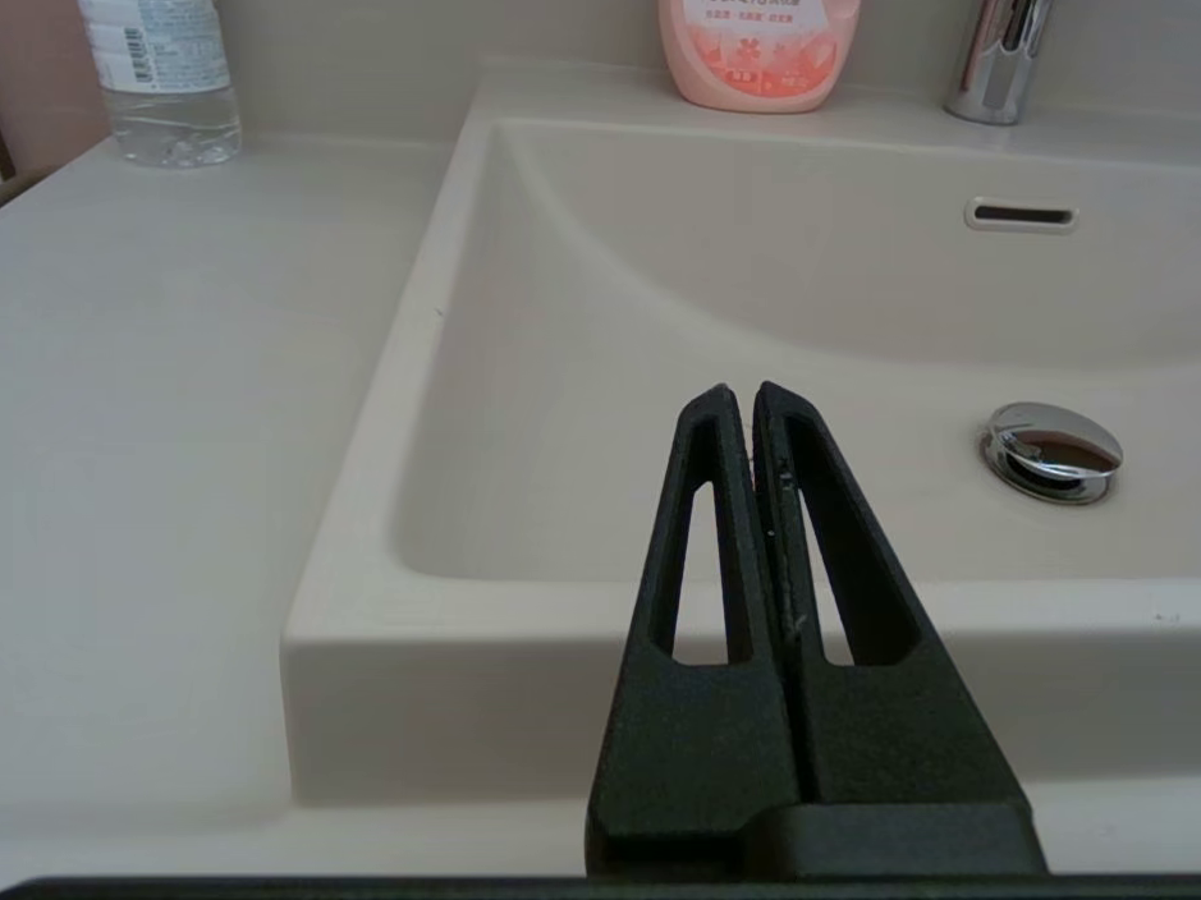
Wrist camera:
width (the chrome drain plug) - 0.06 meters
